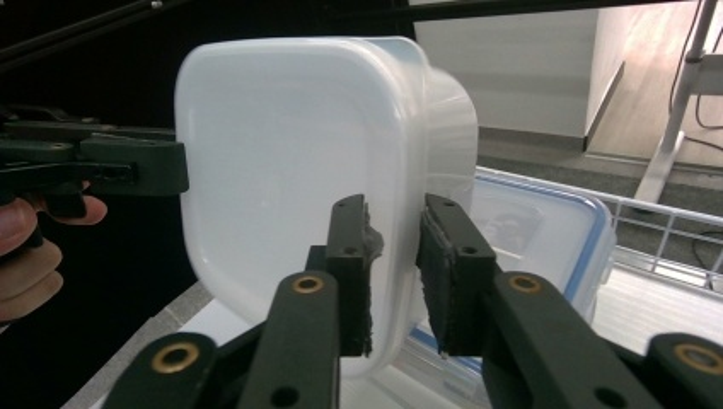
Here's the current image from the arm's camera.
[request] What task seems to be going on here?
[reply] Someone seems to be using hand-held grippers to handle a white plastic container.
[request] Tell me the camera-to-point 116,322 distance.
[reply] approx. 1.075 m
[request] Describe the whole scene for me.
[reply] In the middle, a cloudy white plastic container is tipped up between the jaws of a black gripper, while a hand at the left holds a second dark gripper against it. Behind it are a clear container with a blue-edged lid and a white wire rack or basket. The background has a very dark area on the left, and a pale wall and some floor on the right.
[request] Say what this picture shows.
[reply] Black gripper jaws are around the edge of a whitish plastic container, with another gripper held by a hand at the left.
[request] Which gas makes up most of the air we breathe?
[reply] Nitrogen
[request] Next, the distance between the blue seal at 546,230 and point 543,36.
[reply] approx. 1.501 m
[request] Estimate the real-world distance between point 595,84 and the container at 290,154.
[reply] approx. 1.754 m
